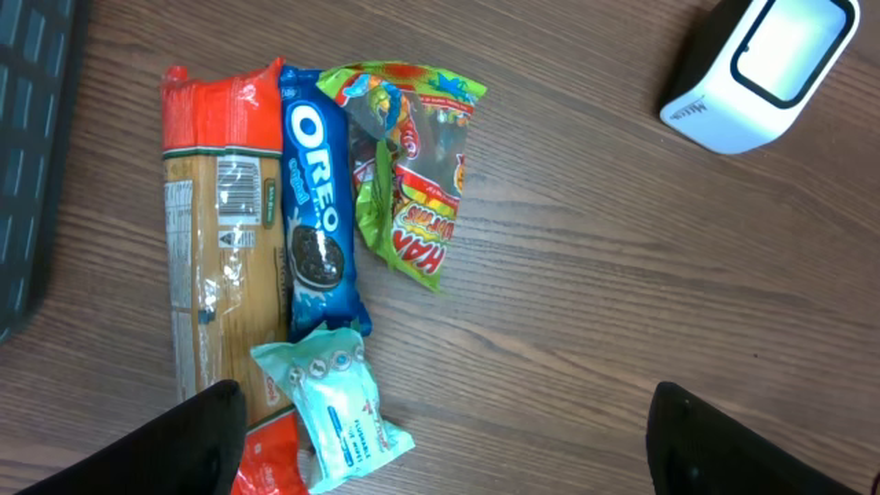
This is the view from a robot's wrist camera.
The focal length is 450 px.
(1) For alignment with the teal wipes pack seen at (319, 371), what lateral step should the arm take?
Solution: 3.1 inches to the left
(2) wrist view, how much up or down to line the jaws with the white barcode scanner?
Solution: 2.4 inches up
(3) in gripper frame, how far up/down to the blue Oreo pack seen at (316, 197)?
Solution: 1.2 inches down
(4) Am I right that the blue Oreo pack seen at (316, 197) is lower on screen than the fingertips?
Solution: no
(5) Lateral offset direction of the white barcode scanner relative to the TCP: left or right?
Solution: right
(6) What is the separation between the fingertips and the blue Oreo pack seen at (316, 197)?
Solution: roughly 9.3 inches
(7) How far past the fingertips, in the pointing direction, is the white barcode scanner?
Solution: roughly 12.0 inches
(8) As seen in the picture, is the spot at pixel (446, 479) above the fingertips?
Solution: no
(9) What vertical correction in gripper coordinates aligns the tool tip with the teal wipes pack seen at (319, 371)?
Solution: 5.1 inches down
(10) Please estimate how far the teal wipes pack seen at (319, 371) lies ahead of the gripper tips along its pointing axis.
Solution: roughly 6.2 inches
